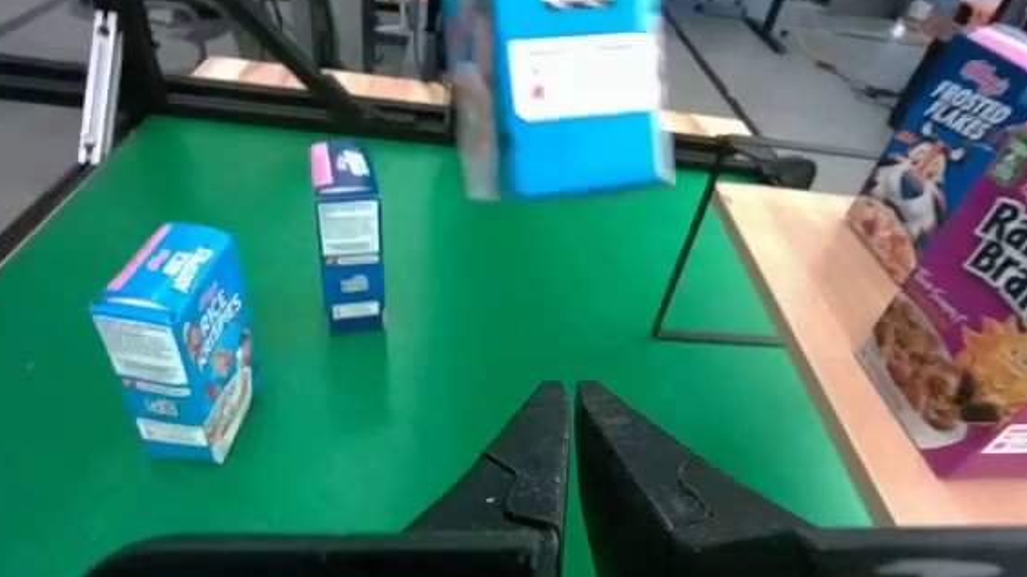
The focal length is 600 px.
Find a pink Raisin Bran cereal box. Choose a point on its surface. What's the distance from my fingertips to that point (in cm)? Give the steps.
Where the fingertips would meet: pixel (584, 413), depth ~ 10.9 cm
Pink Raisin Bran cereal box: pixel (993, 326), depth ~ 21.5 cm
Ahead = object depth - fingertip depth = 21.5 - 10.9 = 10.6 cm
Right of the fingertips ~ 16.1 cm
Down from the fingertips ~ -1.3 cm
Straight-line distance = sqrt(ahead**2 + right**2 + down**2) = sqrt(10.6**2 + 16.1**2 + (-1.3)**2) = 19.3 cm
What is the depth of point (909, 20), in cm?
429.3
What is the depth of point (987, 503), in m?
0.235
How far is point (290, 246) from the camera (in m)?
0.525
